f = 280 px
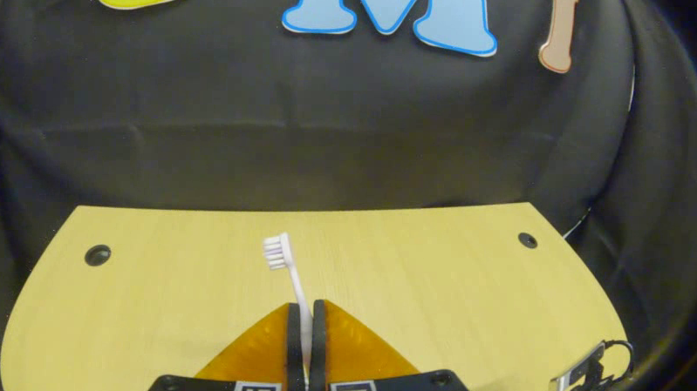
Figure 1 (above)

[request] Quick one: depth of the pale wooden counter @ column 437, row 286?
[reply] 42.2 centimeters
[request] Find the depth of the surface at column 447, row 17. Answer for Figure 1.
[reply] 32.1 centimeters
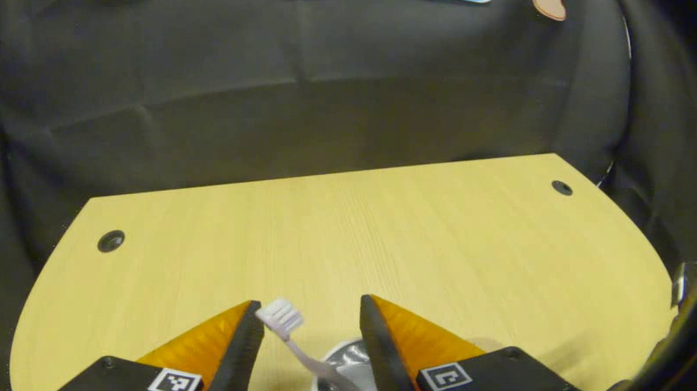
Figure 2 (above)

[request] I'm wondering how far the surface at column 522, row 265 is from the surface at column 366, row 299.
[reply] 32.9 centimeters
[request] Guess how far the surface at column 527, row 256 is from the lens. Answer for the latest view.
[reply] 36.2 centimeters
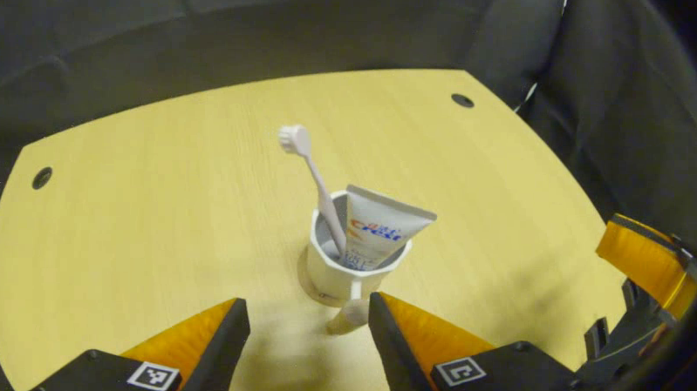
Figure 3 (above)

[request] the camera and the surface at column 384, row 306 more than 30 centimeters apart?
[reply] no
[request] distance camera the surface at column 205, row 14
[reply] 34.1 centimeters
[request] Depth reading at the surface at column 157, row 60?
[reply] 38.5 centimeters
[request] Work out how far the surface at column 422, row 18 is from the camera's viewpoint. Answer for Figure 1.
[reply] 32.4 centimeters
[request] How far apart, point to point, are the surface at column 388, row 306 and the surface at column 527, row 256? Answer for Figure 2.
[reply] 35.0 centimeters
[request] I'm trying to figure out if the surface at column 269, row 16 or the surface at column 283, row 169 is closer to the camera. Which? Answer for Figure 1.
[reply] the surface at column 269, row 16
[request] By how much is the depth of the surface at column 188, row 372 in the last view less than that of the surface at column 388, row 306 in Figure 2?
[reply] 6.5 centimeters
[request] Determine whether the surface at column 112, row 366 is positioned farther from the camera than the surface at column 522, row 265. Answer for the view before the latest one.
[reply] no
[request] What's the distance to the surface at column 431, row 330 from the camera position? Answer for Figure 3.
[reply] 11.2 centimeters
